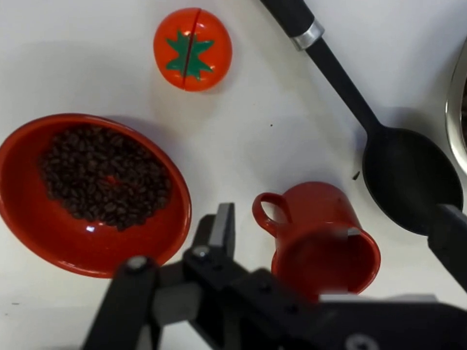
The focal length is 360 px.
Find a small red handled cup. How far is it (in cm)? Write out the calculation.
Location: (319, 209)
Edge pixels: (273, 255), (361, 226)
Size in pixels = sqrt((361 - 273)^2 + (255 - 226)^2) = 93 px
Actual size ≈ 7.4 cm
Distance = focal length * actual size / size in pixels = 360 * 7.4 / 93 = 28.6 cm
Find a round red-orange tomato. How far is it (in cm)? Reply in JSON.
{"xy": [193, 50], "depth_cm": 25.1}
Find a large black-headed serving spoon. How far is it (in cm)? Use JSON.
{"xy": [409, 175], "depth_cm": 31.7}
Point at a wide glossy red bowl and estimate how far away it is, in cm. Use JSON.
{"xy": [60, 233], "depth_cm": 34.7}
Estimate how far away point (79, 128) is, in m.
0.303
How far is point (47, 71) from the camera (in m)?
0.299
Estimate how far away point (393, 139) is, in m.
0.311
